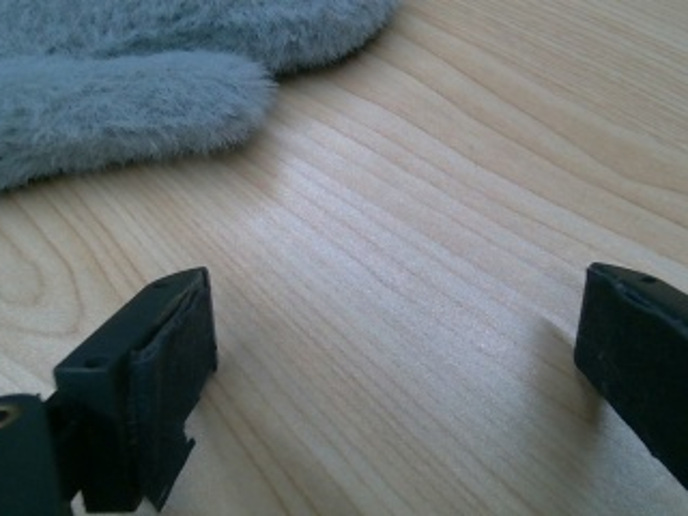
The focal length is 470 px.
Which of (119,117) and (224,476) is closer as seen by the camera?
(224,476)

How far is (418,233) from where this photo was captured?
0.386 feet

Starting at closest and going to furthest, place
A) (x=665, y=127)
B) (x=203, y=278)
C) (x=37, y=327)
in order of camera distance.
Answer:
(x=203, y=278)
(x=37, y=327)
(x=665, y=127)

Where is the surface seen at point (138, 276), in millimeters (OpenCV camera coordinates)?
(-49, 4, 113)

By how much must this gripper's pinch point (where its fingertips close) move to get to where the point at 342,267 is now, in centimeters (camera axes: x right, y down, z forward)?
(-1.1, -0.4, 0.1)

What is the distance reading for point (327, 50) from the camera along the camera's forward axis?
0.462 feet

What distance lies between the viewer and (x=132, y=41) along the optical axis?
5.00 inches

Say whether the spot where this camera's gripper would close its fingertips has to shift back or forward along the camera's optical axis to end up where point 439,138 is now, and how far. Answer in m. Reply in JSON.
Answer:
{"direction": "forward", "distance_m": 0.021}

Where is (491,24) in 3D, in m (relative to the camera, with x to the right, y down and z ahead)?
(0.050, -0.080, 0.157)

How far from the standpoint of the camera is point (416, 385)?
9.9cm

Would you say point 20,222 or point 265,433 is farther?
point 20,222

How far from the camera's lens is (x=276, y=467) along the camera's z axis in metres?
0.092

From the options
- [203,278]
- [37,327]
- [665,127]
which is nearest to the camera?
[203,278]

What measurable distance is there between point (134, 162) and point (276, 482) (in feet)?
0.302

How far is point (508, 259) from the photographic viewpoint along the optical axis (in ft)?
0.373

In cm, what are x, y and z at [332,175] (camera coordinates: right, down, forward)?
(-0.3, -2.2, 12.7)

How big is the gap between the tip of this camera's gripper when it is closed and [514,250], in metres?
0.032

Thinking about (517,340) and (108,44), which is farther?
(108,44)

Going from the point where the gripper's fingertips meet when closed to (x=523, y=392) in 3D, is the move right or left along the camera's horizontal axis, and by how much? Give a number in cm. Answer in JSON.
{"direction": "right", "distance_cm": 2.7}

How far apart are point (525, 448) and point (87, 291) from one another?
0.339 ft

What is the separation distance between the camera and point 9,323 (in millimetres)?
107

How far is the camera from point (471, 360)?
0.102m

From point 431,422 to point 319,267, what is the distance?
43mm

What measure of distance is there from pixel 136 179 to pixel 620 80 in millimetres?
147

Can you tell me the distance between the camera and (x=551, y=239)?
0.380 feet

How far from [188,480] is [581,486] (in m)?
0.076

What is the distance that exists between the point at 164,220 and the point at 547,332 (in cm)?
9.7
